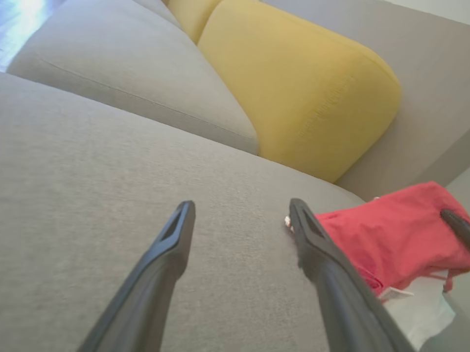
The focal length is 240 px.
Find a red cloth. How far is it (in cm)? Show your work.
Position in the image: (393, 236)
Edge pixels: (387, 195), (413, 279)
Size in pixels = √((413 - 387)² + (279 - 195)²) = 88 px
True size ≈ 10.1 cm
Depth = focal length × true size / size in pixels = 240 × 10.1 / 88 = 27.5 cm
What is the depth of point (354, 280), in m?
0.067
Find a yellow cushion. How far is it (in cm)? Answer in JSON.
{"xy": [315, 88], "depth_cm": 61.6}
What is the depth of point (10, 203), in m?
0.145
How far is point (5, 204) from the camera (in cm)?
14.2
